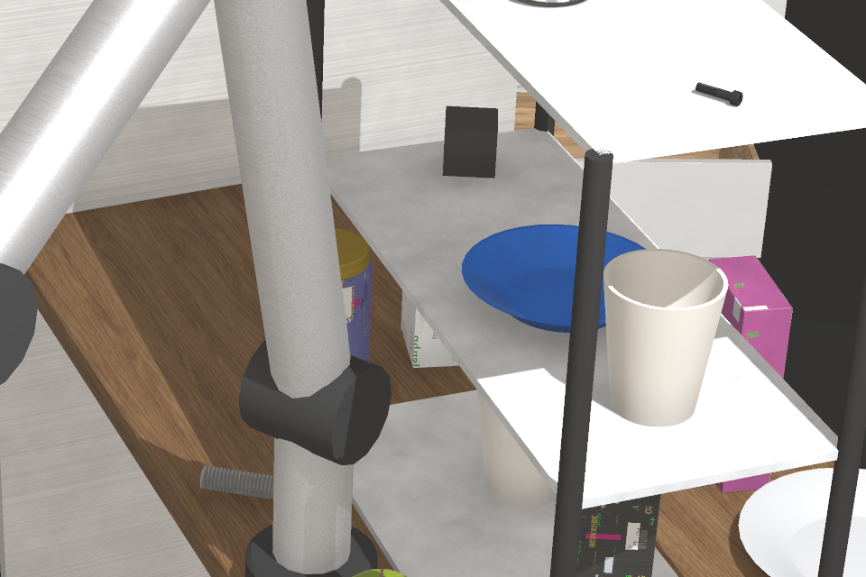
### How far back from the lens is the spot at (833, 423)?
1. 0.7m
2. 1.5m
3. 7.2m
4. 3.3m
4

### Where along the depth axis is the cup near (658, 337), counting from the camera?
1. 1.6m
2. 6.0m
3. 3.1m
1

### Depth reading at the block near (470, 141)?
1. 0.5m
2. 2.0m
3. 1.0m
2

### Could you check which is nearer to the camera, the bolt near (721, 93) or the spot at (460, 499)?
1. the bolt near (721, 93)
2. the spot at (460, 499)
1

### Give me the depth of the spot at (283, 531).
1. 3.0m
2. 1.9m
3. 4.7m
2

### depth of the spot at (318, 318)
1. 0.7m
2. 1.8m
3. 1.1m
2

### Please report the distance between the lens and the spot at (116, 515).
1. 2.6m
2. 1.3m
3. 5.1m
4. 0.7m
1

